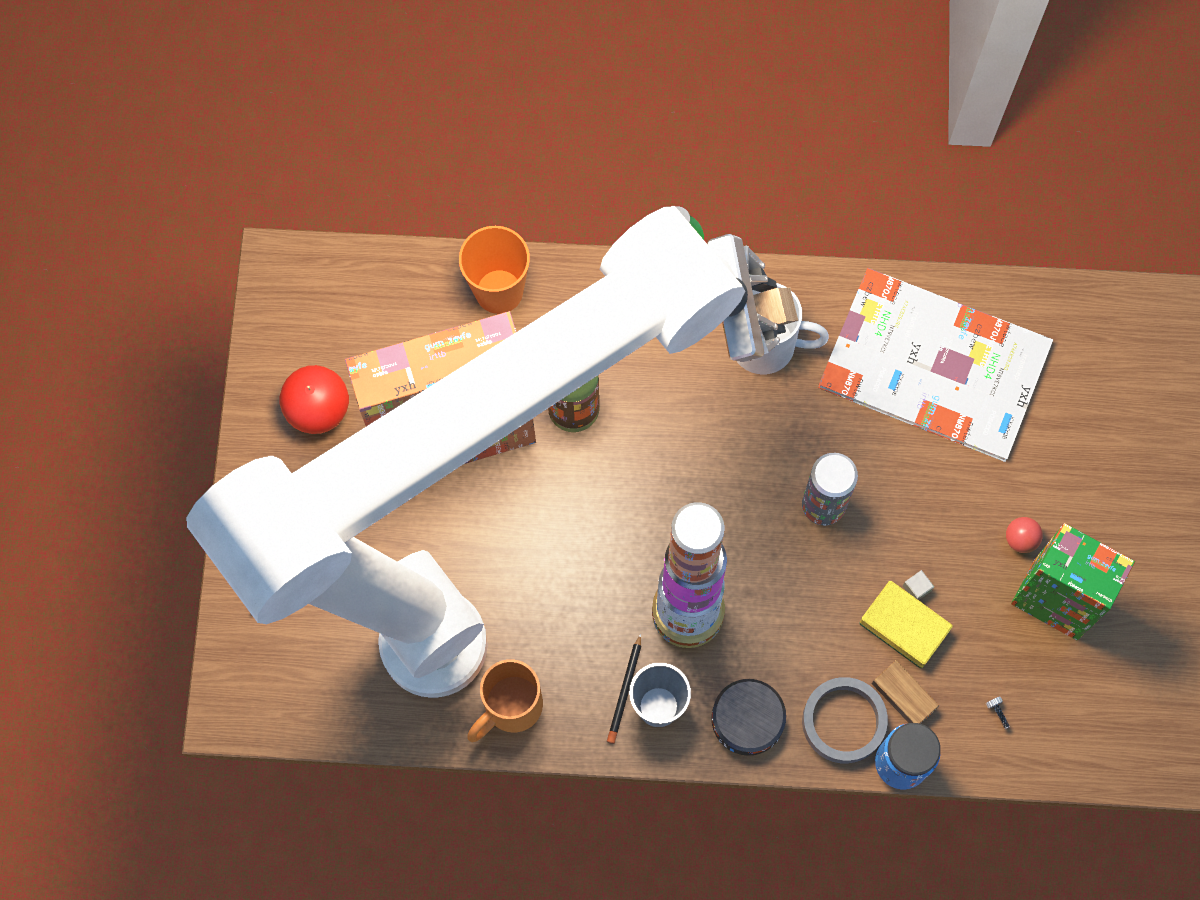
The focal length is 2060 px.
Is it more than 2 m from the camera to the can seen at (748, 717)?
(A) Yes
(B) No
A
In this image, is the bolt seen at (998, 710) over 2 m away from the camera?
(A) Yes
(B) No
A
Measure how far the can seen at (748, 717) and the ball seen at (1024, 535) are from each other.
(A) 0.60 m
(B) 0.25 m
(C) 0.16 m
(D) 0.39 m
D
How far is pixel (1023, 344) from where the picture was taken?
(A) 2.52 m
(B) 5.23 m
A
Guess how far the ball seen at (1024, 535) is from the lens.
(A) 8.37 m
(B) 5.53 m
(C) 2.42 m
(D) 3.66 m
C
